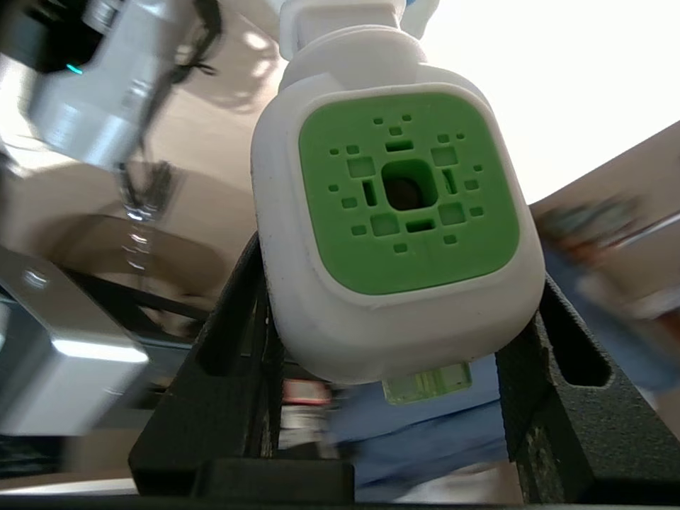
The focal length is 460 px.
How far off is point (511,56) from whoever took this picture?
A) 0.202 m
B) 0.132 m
A

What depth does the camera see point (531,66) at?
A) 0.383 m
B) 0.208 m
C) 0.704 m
B

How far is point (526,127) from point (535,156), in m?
0.027 m

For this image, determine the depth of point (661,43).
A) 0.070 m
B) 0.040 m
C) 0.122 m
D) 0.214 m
D

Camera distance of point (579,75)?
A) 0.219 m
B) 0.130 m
A

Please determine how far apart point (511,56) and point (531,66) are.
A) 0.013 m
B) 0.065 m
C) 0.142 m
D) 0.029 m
A

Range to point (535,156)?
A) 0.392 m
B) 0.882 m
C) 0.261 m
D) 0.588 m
C

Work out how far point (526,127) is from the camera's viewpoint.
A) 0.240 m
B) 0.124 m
A

